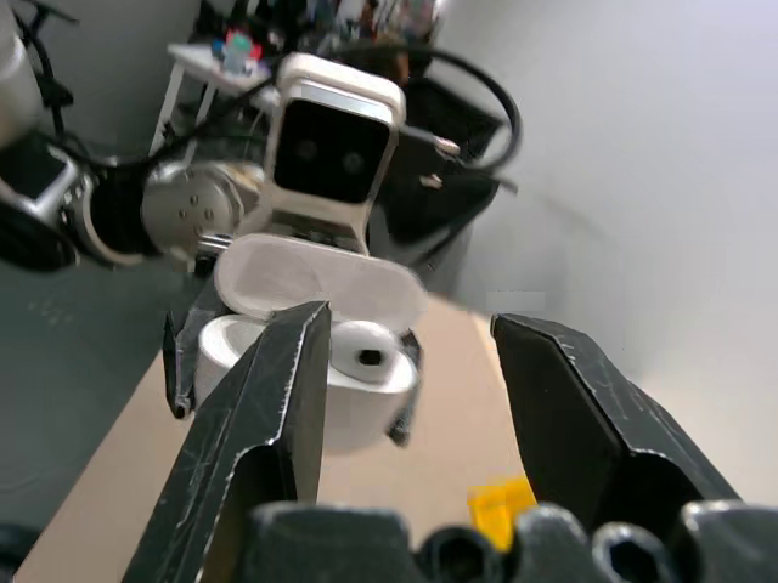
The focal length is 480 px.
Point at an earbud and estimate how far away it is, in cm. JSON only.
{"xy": [366, 349], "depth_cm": 11.7}
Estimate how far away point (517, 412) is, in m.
0.10
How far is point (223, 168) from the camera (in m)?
0.27
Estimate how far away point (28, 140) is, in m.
0.29
